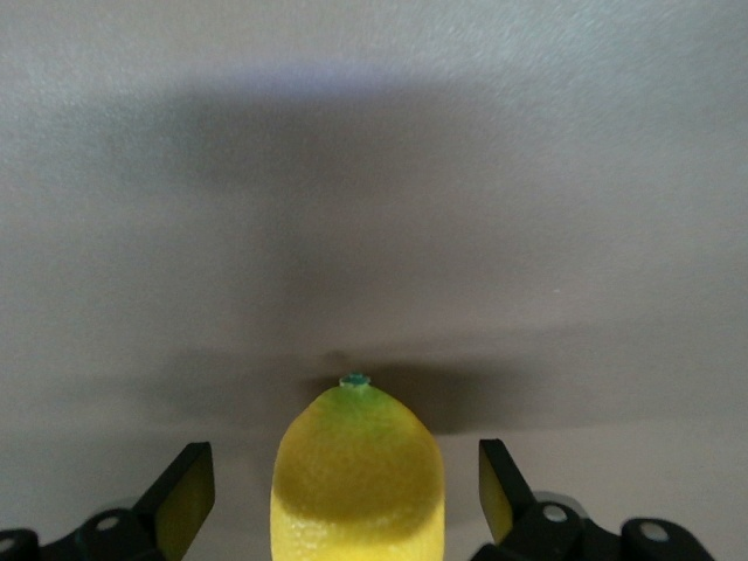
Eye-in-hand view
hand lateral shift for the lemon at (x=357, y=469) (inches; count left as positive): -0.2
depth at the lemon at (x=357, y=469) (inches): 5.2
